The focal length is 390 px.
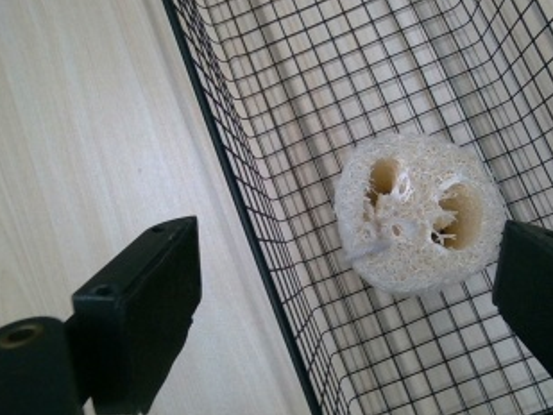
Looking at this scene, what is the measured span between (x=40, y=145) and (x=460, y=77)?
0.263 metres

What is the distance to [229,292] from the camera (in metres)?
0.228

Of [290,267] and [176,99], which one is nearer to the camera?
[290,267]

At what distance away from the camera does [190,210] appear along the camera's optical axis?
0.237 metres

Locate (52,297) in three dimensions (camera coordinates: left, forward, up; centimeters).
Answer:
(13.5, 24.7, -5.5)

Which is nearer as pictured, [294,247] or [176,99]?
[294,247]

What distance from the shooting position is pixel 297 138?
0.231 m

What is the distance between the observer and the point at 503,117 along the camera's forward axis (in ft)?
0.687

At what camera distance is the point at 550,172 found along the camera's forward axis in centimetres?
20.1

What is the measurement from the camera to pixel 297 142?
0.229 meters

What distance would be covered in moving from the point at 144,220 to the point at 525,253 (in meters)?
0.210

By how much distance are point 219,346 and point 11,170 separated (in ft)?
0.574

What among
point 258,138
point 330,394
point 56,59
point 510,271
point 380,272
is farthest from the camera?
point 56,59

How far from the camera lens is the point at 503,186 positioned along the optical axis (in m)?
0.206

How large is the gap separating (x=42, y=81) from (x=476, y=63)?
0.895ft

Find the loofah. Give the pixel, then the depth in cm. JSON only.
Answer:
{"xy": [417, 213], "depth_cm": 13.5}

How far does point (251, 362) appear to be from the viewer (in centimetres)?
22.1

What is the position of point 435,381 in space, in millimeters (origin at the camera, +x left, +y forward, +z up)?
(-86, 202, -94)
